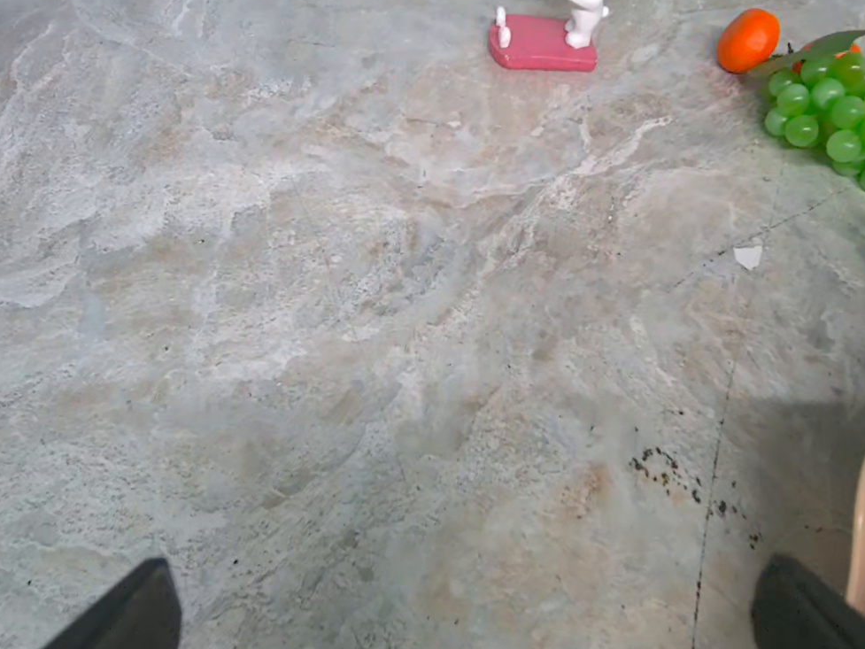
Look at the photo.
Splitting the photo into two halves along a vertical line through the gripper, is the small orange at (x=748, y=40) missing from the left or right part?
left
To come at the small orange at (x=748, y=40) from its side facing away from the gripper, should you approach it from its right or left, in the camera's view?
right
